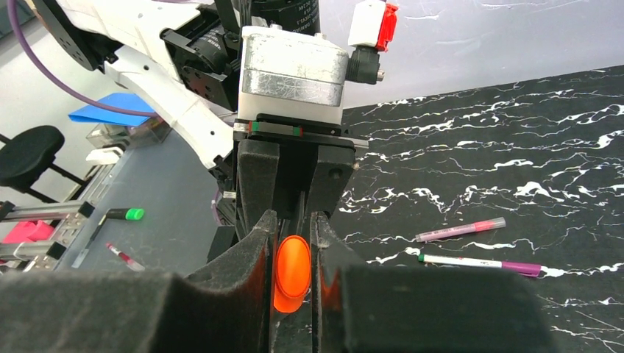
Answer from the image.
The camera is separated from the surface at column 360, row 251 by 0.48 metres.
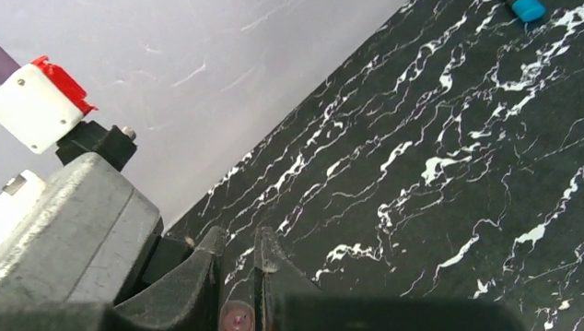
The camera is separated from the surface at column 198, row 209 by 0.62 metres.
